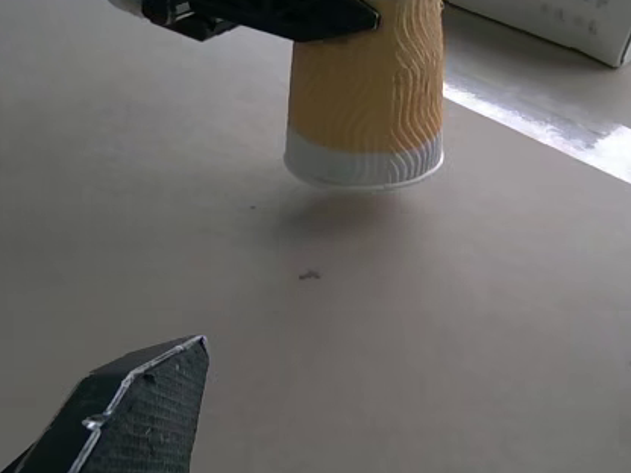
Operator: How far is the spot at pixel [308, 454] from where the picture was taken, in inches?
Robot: 7.1
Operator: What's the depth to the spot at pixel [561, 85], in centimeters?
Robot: 37.0
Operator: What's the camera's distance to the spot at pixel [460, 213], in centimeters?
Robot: 27.0
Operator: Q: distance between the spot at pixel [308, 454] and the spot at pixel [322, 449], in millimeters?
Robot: 4
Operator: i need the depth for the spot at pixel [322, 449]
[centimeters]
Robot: 18.1
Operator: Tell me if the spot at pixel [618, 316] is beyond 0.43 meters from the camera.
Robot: no
